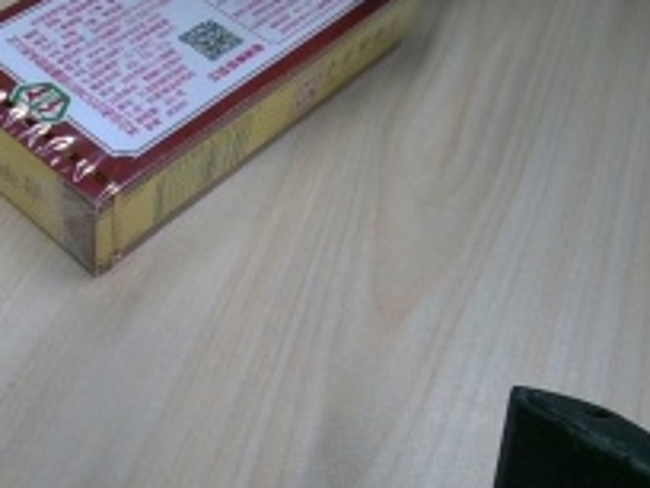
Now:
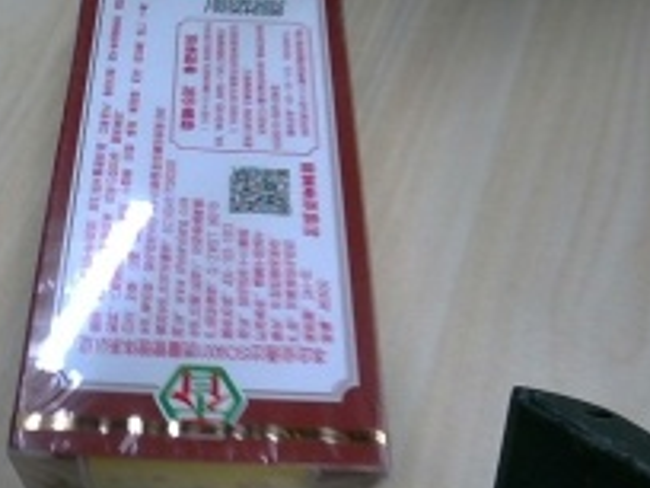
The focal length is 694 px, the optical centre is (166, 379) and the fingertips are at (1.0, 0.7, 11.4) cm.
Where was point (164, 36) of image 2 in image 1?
out of view
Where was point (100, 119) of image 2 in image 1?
out of view
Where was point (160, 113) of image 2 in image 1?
out of view
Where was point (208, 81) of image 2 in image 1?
out of view
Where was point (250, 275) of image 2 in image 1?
[146, 72]
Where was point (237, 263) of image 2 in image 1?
[147, 62]
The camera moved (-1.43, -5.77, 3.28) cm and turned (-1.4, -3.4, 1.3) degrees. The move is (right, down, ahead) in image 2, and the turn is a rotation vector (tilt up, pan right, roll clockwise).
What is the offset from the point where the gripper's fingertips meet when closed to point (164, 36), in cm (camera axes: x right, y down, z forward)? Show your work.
Match in image 1: out of view, so can't triangulate
Estimated depth ≈ 14.6 cm
Right of the camera = (x − centre x) × depth / focal length = (164 − 166) × 14.6 / 694 = 0.0 cm
Down from the camera = (y − centre y) × depth / focal length = (36 − 379) × 14.6 / 694 = -7.2 cm
From the fingertips = (right, down, depth) − fingertips = (0.0, -7.2, 14.6) − (1.0, 0.7, 11.4) = (-1.0, -7.9, 3.2) cm
Between the fingers? no
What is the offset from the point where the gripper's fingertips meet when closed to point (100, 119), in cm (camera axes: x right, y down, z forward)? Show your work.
Match in image 1: out of view, so can't triangulate
Estimated depth ≈ 13.5 cm
Right of the camera = (x − centre x) × depth / focal length = (100 − 166) × 13.5 / 694 = -1.3 cm
Down from the camera = (y − centre y) × depth / focal length = (119 − 379) × 13.5 / 694 = -5.1 cm
From the fingertips = (right, down, depth) − fingertips = (-1.3, -5.1, 13.5) − (1.0, 0.7, 11.4) = (-2.3, -5.8, 2.1) cm
Between the fingers? no
